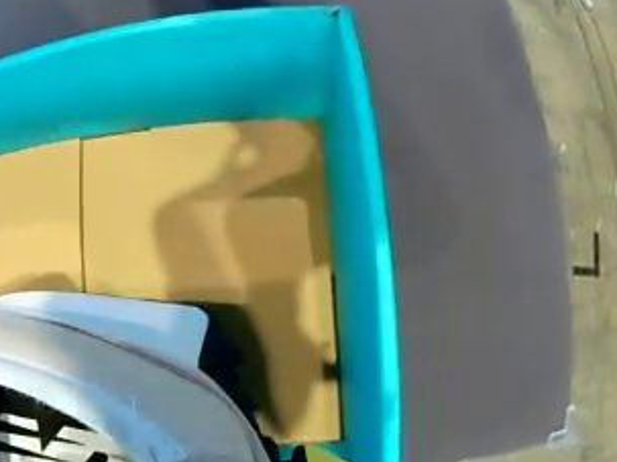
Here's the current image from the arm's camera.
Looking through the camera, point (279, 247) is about 34.5 cm away.
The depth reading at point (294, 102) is 33.5 cm.
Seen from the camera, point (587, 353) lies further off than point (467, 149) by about 79.3 cm.
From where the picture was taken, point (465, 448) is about 34.2 cm away.
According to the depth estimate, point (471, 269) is 36.3 cm from the camera.
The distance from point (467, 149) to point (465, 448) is 27.5 cm.
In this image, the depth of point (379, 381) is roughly 21.4 cm.
